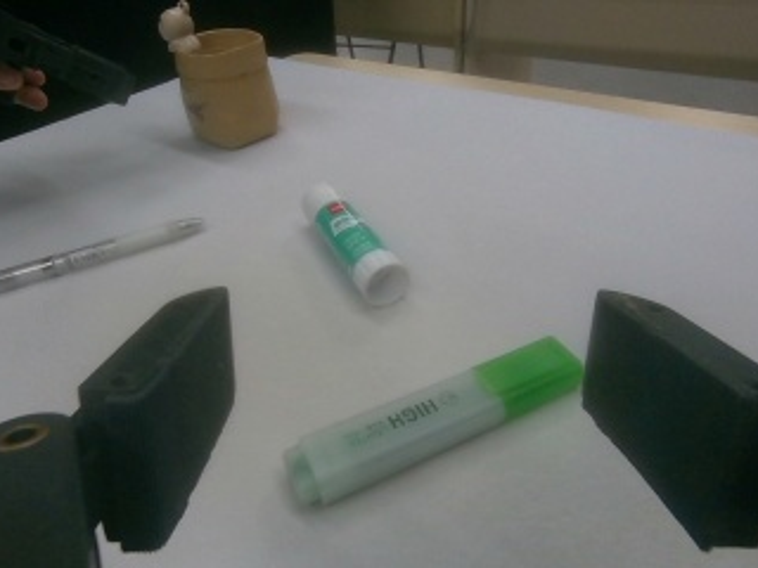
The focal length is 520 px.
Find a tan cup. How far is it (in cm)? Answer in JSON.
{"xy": [228, 91], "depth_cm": 40.3}
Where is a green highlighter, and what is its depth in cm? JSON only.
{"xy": [377, 443], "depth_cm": 18.1}
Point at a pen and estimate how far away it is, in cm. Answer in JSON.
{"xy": [91, 254], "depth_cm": 31.2}
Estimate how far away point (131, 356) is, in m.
0.074
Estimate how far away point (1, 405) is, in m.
0.230
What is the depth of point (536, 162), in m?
0.371
